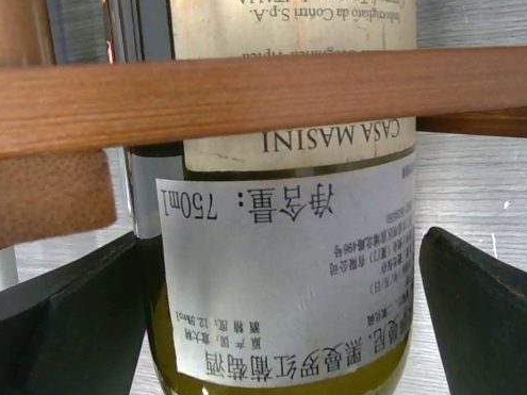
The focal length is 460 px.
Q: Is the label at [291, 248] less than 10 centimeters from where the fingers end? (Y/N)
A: Y
